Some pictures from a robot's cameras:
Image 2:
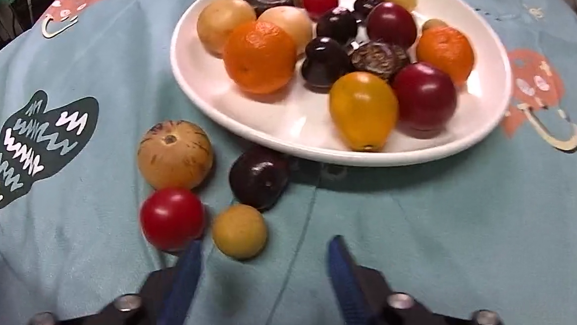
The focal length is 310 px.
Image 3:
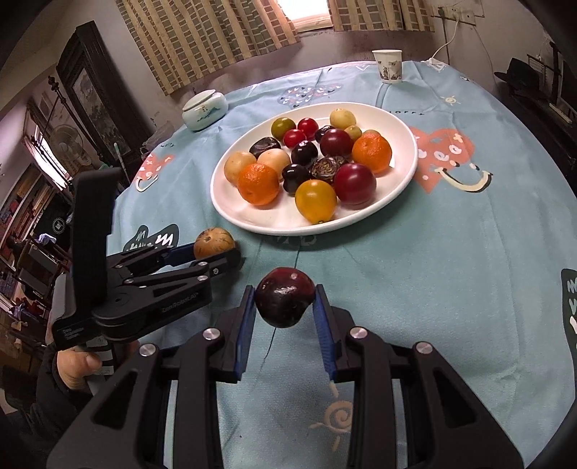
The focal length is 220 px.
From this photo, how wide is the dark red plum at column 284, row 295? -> 1.1 inches
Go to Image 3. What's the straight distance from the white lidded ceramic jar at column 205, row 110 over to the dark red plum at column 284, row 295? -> 22.4 inches
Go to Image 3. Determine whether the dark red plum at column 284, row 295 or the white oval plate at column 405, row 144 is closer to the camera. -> The dark red plum
